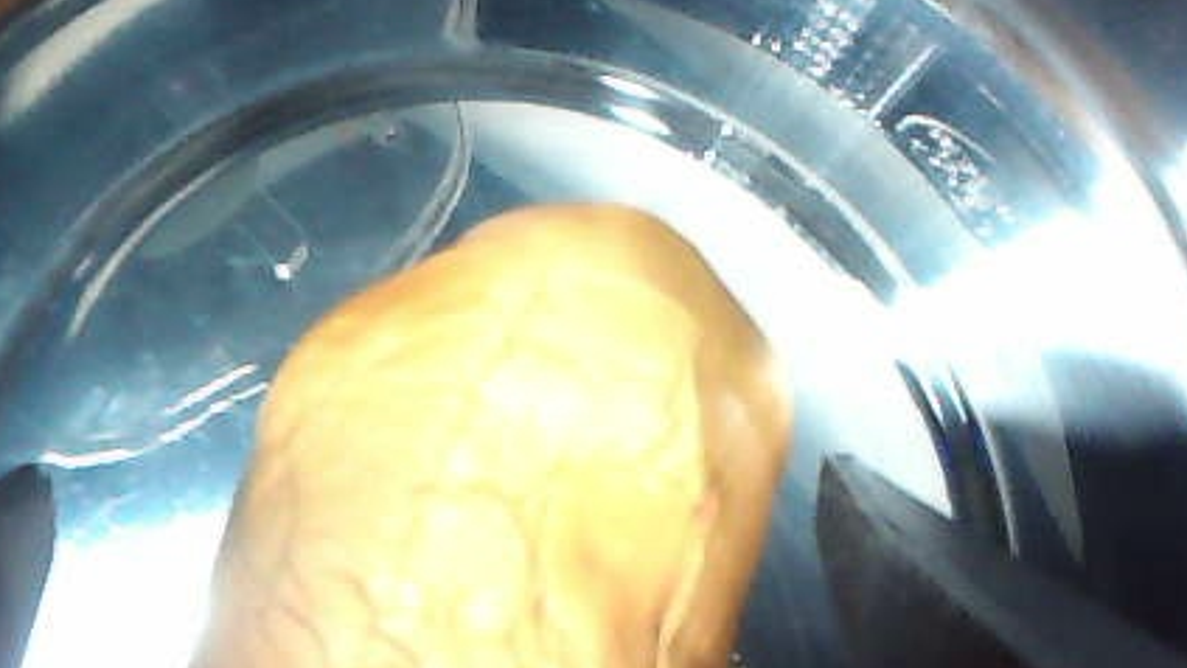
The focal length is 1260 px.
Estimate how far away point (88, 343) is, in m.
0.180
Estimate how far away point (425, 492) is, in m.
0.101
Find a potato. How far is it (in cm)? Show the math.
Pixel: (498, 526)
Opposite edges: (237, 508), (735, 621)
Size in the image = sqrt((735 - 237)**2 + (621 - 508)**2) = 511 px
Physical size ~ 4.3 cm
Distance from the camera = focal length * physical size / size in the image = 1260 * 4.3 / 511 = 10.6 cm
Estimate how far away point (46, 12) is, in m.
0.161
